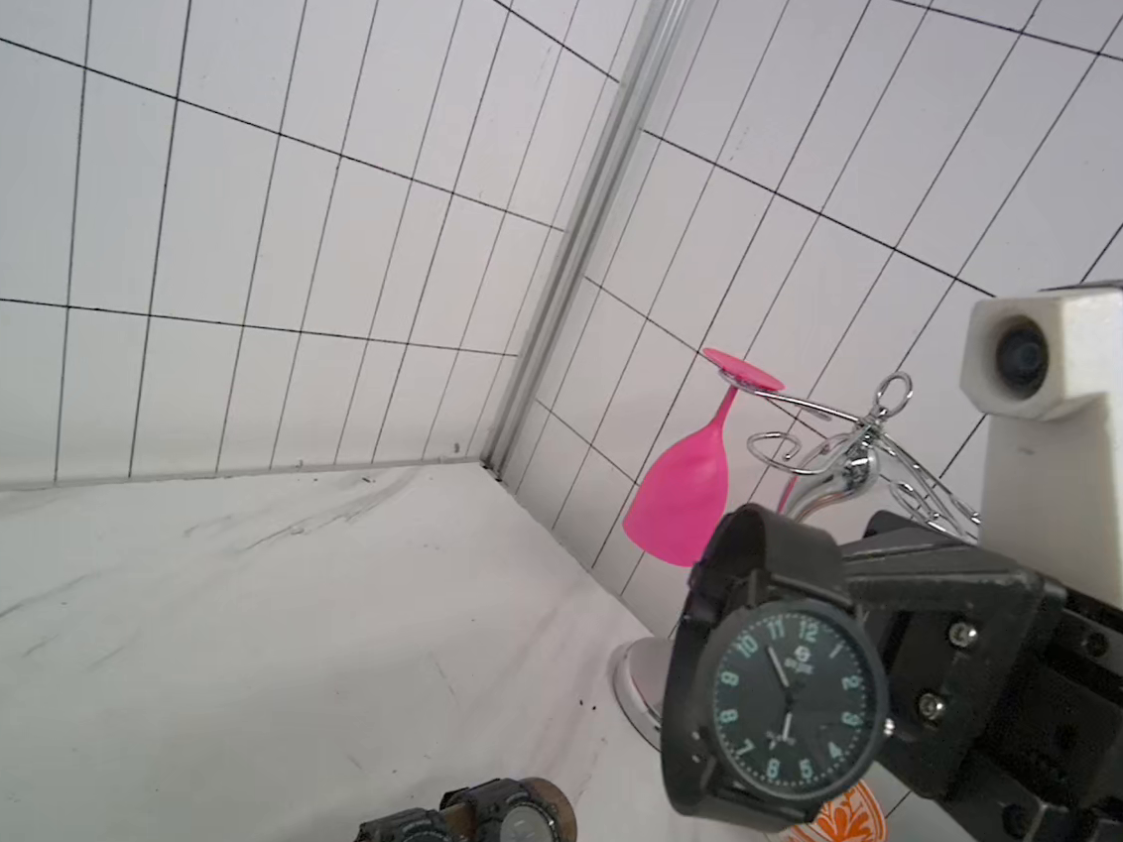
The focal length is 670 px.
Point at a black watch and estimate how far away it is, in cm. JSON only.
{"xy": [777, 670], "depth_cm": 13.3}
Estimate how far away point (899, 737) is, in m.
0.182
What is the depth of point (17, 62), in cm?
42.9
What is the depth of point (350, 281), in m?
0.675
